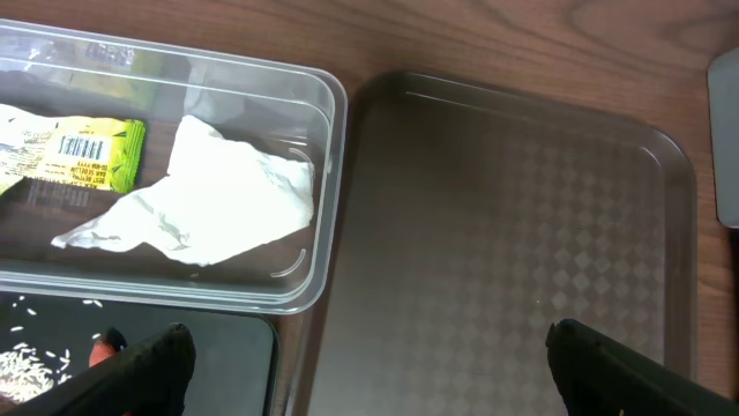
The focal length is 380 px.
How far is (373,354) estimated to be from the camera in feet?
0.898

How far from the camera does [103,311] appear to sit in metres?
0.259

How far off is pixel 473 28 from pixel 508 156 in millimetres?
123

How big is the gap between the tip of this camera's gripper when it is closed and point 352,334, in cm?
18.9

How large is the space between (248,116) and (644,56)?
1.206 ft

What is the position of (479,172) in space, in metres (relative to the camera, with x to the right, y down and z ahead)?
(0.088, -0.030, 0.310)

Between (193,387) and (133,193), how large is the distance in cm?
14.1

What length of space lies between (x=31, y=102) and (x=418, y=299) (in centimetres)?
32.3

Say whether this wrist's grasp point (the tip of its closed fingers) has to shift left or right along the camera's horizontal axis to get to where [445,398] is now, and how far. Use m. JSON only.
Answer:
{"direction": "right", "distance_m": 0.054}

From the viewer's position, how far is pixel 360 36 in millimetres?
323

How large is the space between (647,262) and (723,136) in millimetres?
142

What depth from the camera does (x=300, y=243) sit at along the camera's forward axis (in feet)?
0.929

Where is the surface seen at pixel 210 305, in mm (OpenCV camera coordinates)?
(-84, 50, 193)

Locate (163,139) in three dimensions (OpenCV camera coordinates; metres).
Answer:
(-0.160, -0.053, 0.285)

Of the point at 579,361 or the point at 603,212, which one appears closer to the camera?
the point at 579,361

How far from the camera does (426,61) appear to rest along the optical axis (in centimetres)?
32.5

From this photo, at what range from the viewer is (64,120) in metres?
0.259

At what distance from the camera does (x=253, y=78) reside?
8.40 inches

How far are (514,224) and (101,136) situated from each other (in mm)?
316

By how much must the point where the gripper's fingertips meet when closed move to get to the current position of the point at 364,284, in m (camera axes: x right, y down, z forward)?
(-0.005, 0.023, 0.187)

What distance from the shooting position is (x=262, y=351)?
26.5 centimetres

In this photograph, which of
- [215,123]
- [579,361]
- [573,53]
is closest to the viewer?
[579,361]

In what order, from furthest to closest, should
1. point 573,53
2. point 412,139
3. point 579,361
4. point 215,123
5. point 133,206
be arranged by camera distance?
point 573,53, point 412,139, point 215,123, point 133,206, point 579,361

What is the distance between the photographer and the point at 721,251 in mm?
325

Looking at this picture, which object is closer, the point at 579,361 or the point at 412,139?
the point at 579,361

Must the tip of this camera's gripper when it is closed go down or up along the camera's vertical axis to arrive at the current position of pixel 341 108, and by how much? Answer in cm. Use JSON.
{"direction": "up", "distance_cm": 8.8}

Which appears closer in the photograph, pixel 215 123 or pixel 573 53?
pixel 215 123
